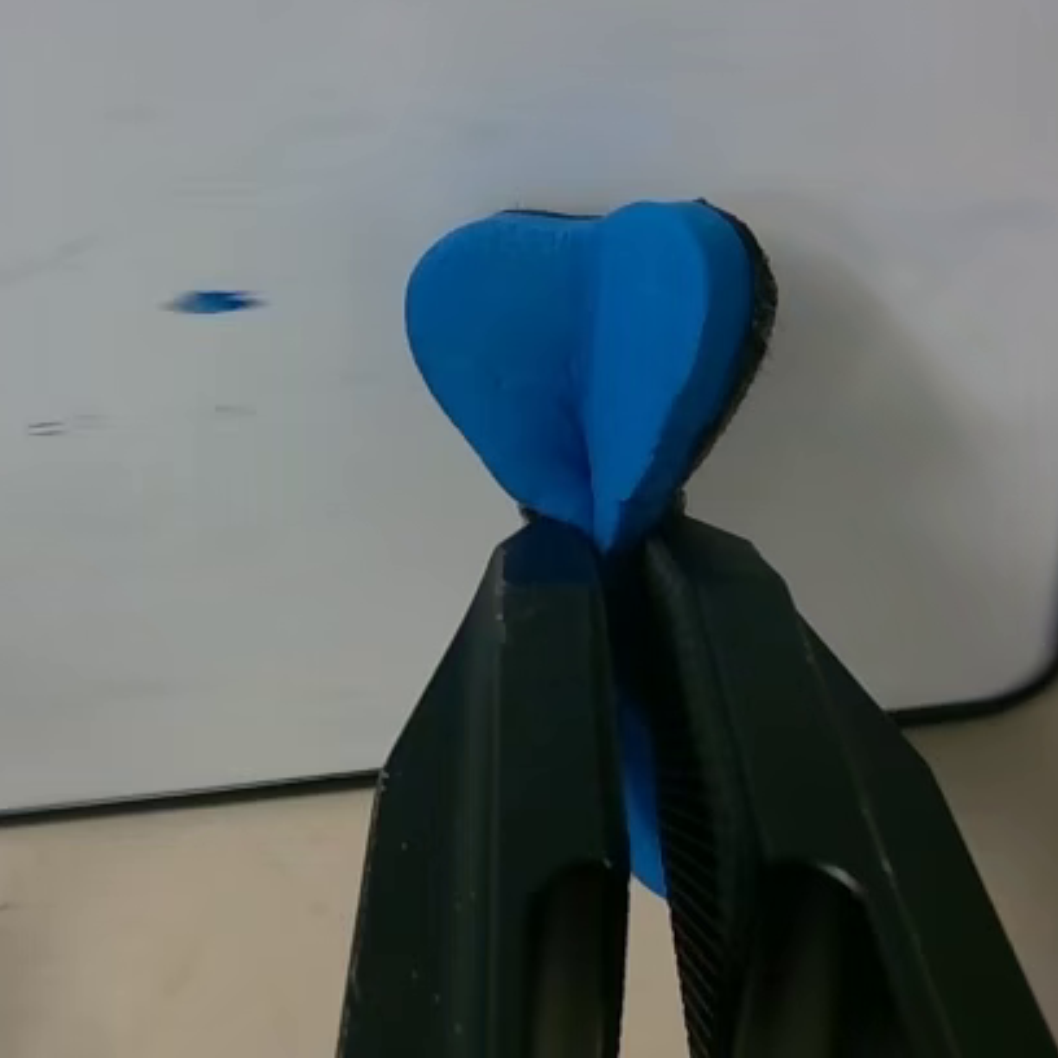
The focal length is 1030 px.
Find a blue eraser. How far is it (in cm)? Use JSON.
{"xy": [584, 343], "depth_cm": 9.5}
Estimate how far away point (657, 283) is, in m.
0.090
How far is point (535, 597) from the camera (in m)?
0.076
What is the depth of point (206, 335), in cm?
11.1
